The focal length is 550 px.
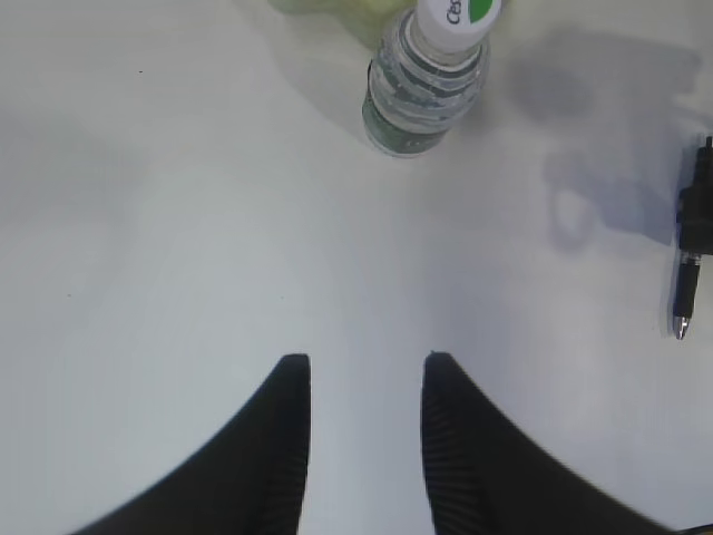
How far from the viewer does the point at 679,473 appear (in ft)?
1.29

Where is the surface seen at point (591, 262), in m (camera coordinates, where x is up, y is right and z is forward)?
(-0.009, 0.169, 0.397)

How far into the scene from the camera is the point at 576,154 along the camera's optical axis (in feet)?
1.31

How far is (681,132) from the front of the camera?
403 mm

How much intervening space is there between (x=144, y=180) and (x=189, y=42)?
10.2 centimetres

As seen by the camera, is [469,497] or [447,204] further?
[447,204]

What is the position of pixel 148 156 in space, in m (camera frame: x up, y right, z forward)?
(0.065, -0.146, 0.386)

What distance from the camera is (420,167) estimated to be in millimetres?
394

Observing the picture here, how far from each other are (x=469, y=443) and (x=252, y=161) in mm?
333

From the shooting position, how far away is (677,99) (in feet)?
1.32

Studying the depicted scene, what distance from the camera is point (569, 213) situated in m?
0.40

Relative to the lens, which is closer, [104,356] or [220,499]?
[220,499]

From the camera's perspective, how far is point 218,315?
384 millimetres

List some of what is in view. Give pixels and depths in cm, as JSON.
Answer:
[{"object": "bottle", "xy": [429, 78], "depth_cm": 25.9}]

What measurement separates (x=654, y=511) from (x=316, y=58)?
15.81 inches

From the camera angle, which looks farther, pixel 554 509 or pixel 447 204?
pixel 447 204

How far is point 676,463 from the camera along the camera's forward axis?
394 mm

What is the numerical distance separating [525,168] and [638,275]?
0.368ft
